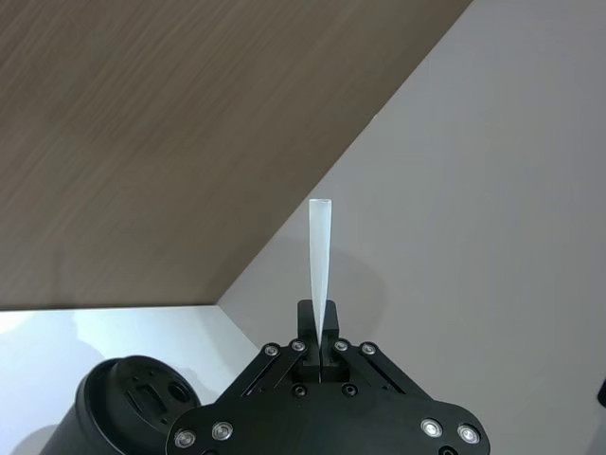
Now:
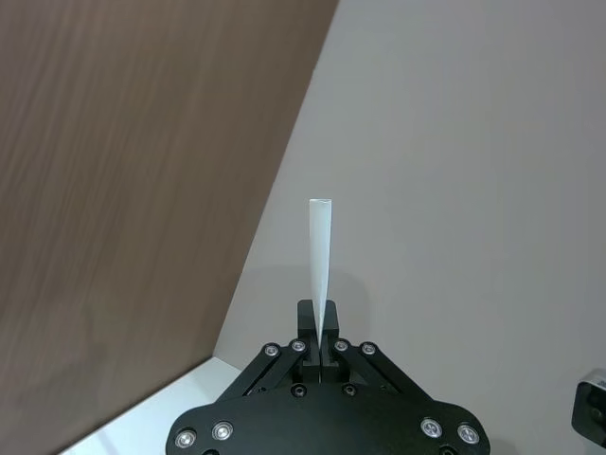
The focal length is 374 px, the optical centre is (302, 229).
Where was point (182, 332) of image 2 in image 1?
[204, 268]
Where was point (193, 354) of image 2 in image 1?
[201, 298]
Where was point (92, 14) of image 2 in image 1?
out of view
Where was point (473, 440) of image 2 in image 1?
on the gripper
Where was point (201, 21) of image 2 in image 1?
out of view
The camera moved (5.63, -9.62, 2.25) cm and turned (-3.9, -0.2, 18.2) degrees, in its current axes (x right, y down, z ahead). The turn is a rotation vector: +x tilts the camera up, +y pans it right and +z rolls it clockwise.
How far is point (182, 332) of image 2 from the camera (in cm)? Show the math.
Same point in image 1: (204, 268)
Lens distortion: small
With the camera's turn undone = (204, 268) rotated by (3.9, 0.2, -18.2) degrees = (219, 271)
Disparity in y = 271 - 332 = -61 px
Pixels from centre = 271 - 229 = 42 px
Depth = (focal length * move down - pixels from centre * move ahead) / disparity = (374 * (-9.62) - 42 * 2.25) / (-61) = (-3597.88 - 94.5) / (-61) = -3692.38 / (-61) = 60.5 cm
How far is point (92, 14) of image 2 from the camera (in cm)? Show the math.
Same point in image 1: out of view, so can't triangulate
Depth by eye ~ 25.6 cm
